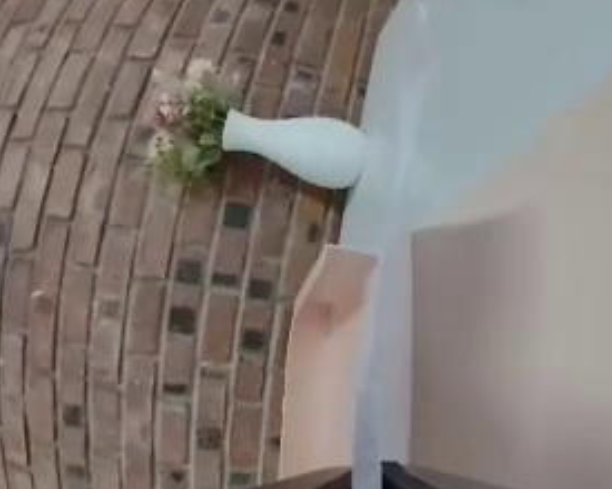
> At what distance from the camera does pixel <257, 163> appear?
60.9 centimeters
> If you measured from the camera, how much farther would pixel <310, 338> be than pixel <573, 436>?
40.3 centimeters
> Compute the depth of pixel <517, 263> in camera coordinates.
15.2 centimeters
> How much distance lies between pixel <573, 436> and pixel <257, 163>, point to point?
59.3 centimeters
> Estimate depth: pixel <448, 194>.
24.4 centimeters
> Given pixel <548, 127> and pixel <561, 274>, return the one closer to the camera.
Pixel <561, 274>
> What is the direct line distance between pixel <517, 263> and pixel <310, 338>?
38.2 centimeters
